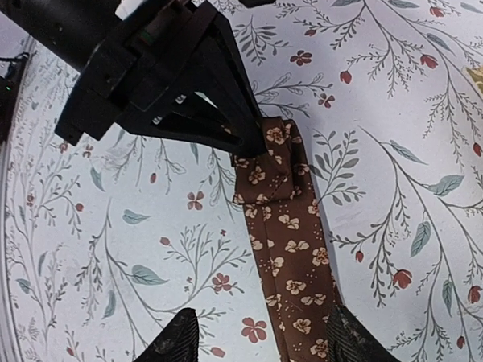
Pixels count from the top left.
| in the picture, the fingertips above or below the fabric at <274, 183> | below |
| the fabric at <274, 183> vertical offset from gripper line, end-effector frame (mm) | 17 up |
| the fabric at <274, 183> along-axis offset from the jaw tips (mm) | 78 |
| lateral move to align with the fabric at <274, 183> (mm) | 8 to the right |
